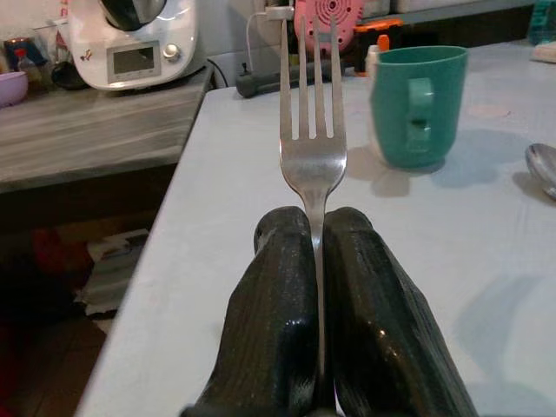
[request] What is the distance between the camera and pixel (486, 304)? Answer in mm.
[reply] 182 millimeters or so.
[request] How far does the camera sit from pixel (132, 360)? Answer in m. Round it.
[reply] Somewhere near 0.19 meters.
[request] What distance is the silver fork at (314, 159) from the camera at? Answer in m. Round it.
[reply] I'd say 0.11 meters.
